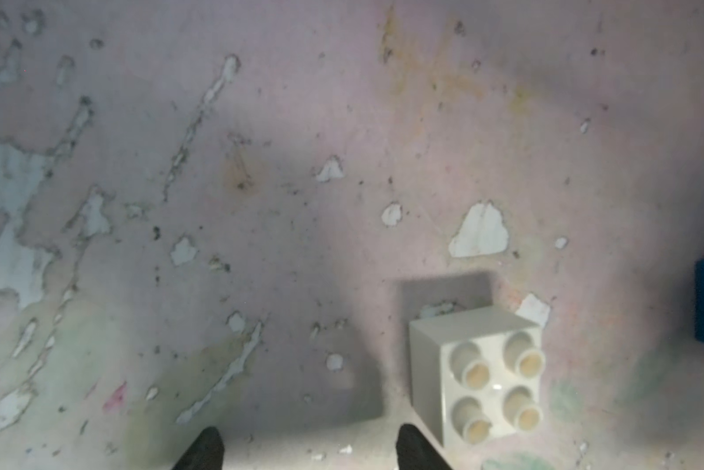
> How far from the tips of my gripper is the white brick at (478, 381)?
approximately 5.2 centimetres
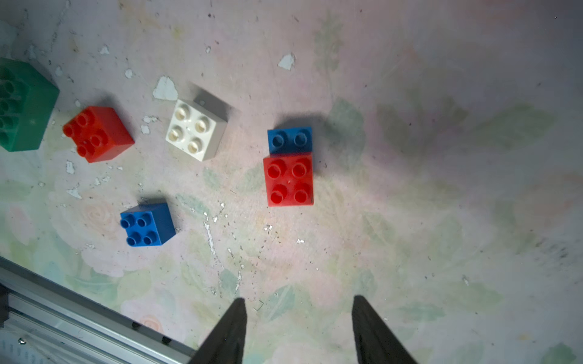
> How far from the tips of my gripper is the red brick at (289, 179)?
approximately 6.9 centimetres
